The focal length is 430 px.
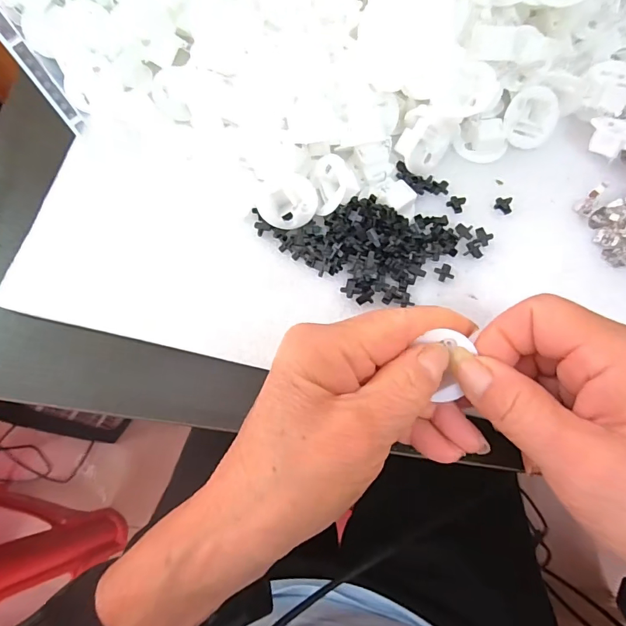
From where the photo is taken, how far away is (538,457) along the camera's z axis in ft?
0.50

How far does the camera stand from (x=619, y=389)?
0.470 ft

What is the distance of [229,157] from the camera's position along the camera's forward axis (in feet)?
0.83

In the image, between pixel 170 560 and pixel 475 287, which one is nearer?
pixel 170 560

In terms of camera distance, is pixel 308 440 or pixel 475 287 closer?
pixel 308 440

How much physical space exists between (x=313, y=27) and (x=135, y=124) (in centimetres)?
12.5

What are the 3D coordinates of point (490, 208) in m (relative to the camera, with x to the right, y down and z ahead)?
(0.102, -0.060, 0.249)

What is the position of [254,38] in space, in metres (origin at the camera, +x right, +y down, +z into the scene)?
(-0.035, -0.164, 0.259)

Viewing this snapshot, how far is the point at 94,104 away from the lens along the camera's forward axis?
0.885 ft

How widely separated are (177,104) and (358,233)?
0.462 feet

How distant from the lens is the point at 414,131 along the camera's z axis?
244 mm

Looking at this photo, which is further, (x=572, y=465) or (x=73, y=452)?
(x=73, y=452)

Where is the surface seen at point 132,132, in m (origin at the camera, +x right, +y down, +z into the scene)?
(-0.112, -0.112, 0.268)

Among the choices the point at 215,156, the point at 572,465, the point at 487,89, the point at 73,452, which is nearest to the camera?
the point at 572,465

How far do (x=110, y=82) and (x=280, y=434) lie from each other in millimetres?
251

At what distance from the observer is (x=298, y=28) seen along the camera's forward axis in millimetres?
262

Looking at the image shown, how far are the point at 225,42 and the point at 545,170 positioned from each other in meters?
0.21

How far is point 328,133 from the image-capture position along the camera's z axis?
24.6cm

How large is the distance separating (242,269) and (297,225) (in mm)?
40

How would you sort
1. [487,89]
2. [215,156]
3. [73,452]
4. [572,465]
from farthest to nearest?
[73,452] → [215,156] → [487,89] → [572,465]

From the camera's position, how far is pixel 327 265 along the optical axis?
239 mm

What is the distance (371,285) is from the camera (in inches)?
9.26

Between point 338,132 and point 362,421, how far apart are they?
0.17 meters
